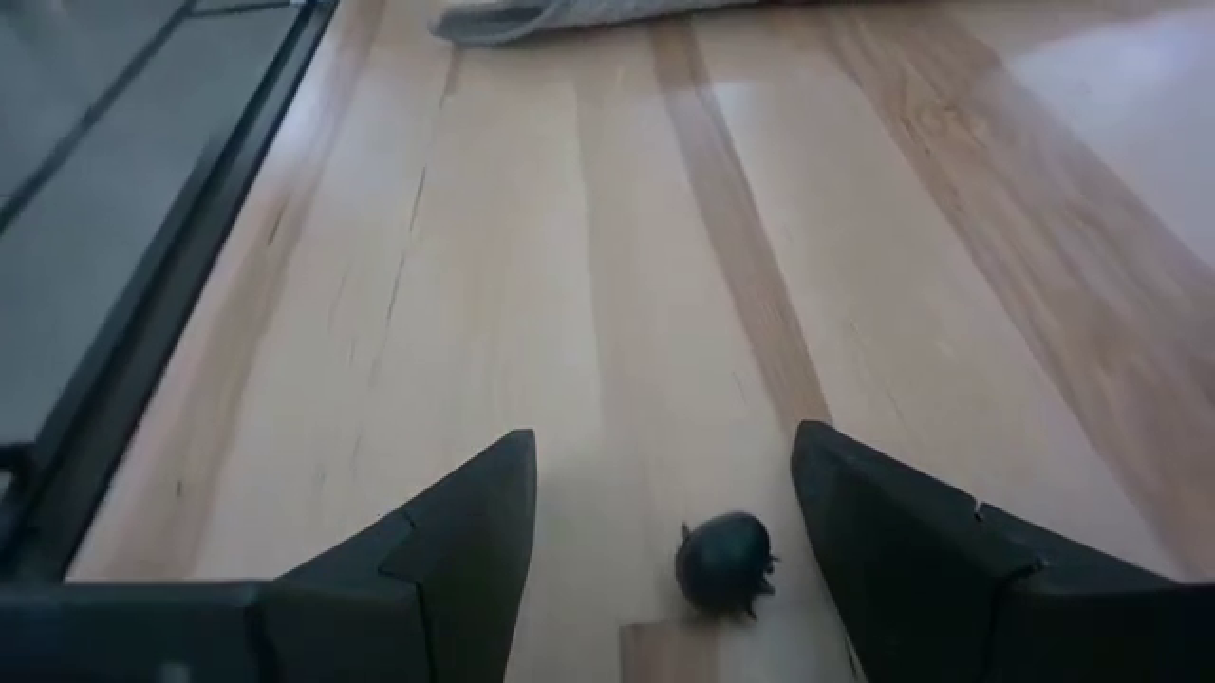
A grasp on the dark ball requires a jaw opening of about 1.5 centimetres.
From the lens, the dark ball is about 9.4 centimetres away.
